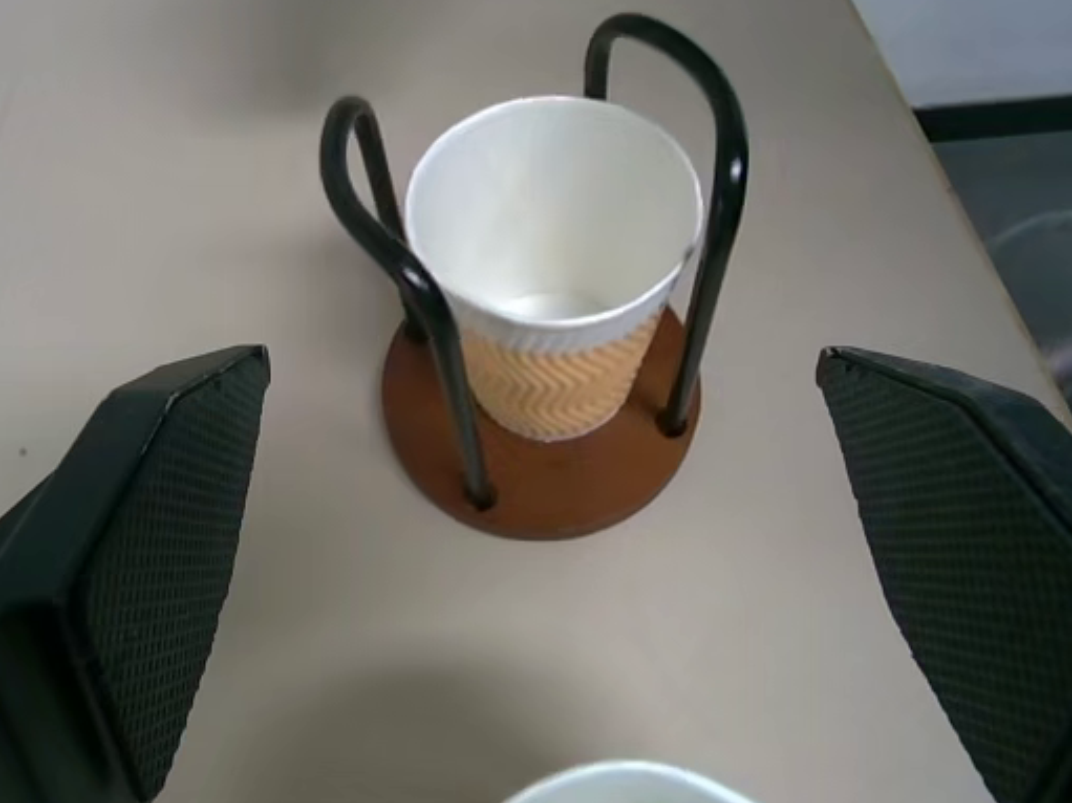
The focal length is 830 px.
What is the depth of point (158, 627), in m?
0.071
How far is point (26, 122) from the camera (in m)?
0.381
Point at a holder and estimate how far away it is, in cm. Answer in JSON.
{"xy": [508, 485], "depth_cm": 25.6}
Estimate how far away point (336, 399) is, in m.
0.289
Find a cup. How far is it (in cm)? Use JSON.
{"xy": [554, 206], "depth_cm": 24.9}
